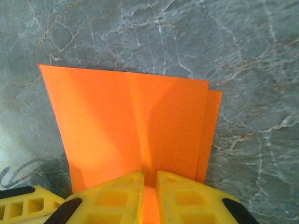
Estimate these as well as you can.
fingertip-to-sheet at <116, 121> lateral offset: 1.9 centimetres left
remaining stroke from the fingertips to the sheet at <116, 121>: 1.7 centimetres
